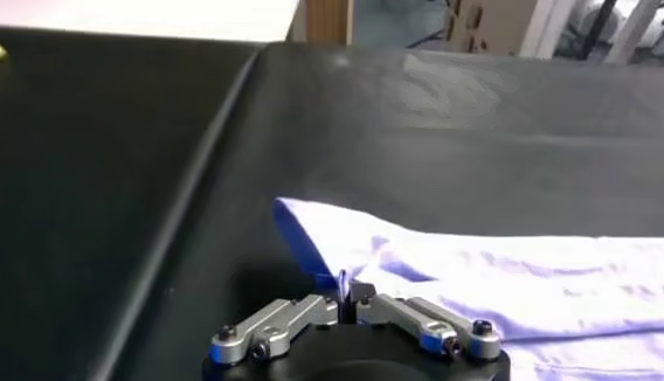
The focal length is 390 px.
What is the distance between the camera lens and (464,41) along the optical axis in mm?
1612

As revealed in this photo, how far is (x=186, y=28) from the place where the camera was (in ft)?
2.138

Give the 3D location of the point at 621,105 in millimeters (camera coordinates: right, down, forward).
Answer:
(374, -109, 498)

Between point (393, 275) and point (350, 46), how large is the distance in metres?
0.424

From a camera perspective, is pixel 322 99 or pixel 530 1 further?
pixel 530 1

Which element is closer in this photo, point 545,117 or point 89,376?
point 89,376

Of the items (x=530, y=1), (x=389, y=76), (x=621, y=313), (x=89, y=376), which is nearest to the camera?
(x=89, y=376)

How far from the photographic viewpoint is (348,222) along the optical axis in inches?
11.09

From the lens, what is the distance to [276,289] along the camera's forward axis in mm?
289

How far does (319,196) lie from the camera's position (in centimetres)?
36.5

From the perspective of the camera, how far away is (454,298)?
0.264 meters

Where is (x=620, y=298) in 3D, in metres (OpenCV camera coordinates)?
(0.210, 0.079, 0.278)

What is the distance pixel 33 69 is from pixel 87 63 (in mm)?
69

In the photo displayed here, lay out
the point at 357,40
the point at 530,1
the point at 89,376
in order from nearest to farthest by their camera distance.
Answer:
the point at 89,376
the point at 530,1
the point at 357,40

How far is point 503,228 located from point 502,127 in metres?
0.162

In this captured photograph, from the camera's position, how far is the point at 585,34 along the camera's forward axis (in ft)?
8.483

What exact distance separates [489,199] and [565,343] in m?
0.145

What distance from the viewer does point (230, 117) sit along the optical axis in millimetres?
454

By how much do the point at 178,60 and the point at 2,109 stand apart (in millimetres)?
218

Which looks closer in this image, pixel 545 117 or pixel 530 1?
pixel 545 117

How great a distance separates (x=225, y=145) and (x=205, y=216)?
104mm

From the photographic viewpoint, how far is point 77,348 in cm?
25.1

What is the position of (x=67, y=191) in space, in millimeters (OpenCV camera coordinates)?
(-252, 0, 359)
